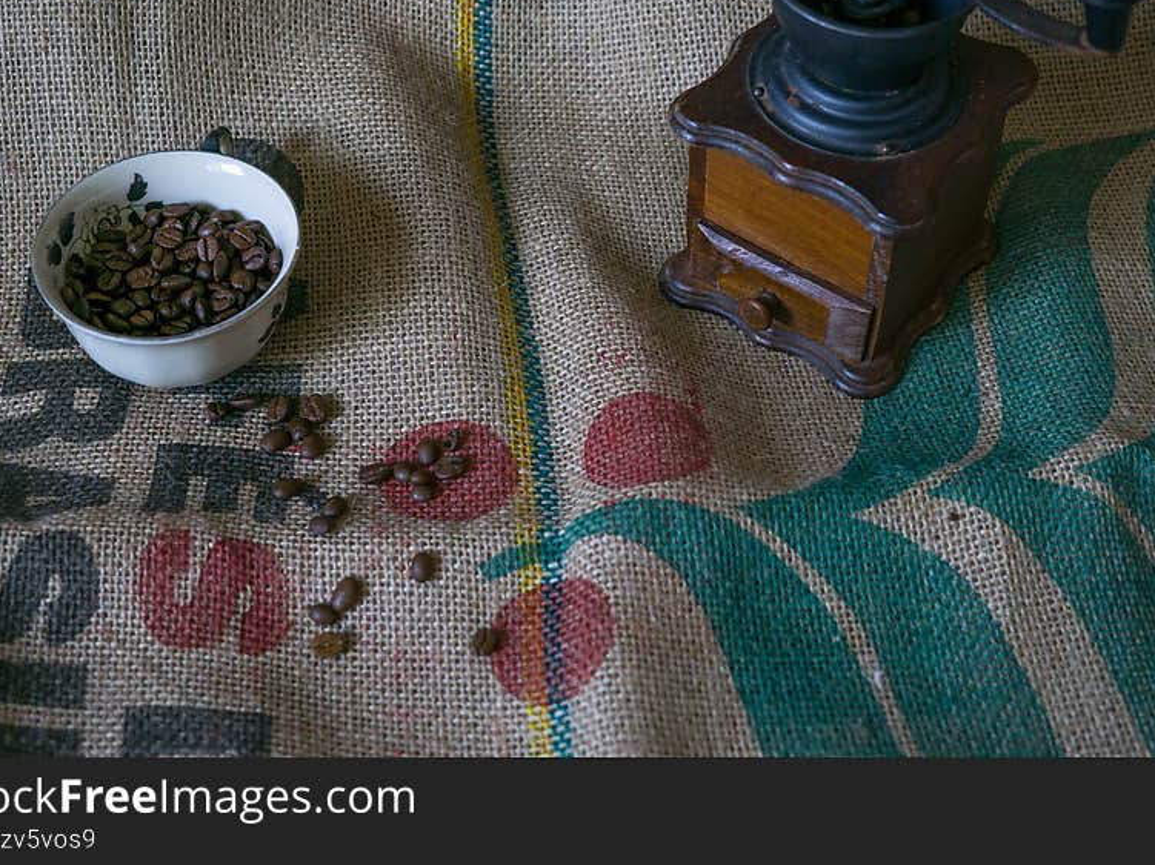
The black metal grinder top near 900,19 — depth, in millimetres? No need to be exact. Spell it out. seven hundred eighty-seven millimetres
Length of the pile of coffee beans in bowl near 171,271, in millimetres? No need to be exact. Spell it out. eighty-eight millimetres
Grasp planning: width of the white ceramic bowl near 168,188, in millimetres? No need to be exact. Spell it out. ninety-eight millimetres
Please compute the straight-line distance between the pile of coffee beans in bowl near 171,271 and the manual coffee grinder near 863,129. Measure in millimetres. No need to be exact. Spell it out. two hundred eighty millimetres
